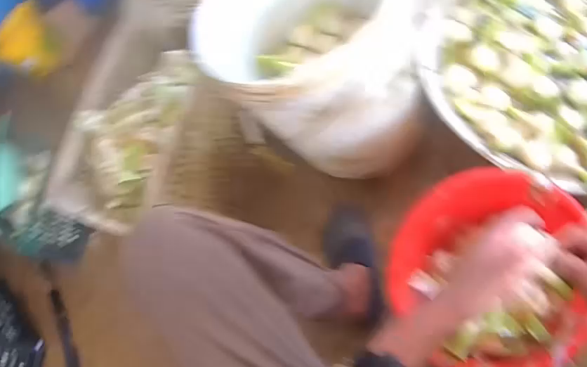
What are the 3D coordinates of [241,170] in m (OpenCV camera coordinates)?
(-0.111, -0.028, 0.910)

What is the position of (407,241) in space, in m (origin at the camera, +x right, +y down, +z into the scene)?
(0.158, 0.081, 0.579)

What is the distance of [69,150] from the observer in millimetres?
897

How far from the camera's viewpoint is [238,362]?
0.407m

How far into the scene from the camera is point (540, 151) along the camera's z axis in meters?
0.586

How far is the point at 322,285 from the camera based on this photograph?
60.1 cm

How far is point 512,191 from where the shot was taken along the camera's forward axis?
0.528 meters

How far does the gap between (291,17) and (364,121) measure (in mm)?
218

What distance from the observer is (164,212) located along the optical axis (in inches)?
17.14

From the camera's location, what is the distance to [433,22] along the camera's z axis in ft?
2.342

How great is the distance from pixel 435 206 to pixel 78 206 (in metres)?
0.742

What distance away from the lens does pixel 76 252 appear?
115.1 cm

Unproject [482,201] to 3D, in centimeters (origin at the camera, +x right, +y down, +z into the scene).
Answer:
(25.5, 2.3, 54.5)

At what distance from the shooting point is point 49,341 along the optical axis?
1.085 m
